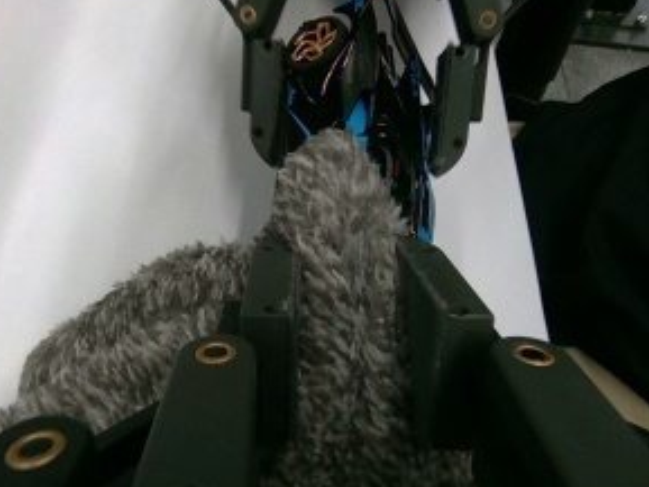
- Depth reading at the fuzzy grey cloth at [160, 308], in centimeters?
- It's roughly 10.2 cm from the lens.
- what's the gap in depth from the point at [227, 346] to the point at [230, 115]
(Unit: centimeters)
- Close to 14.4 cm.
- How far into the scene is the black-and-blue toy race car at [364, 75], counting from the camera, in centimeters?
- It's about 15.0 cm away.
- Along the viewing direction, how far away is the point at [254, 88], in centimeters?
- I'd estimate 15.2 cm.
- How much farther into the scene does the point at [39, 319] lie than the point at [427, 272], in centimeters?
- 8.1 cm farther.
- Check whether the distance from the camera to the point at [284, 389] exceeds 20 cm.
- Nope.
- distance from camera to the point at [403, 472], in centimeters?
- 8.3 cm.
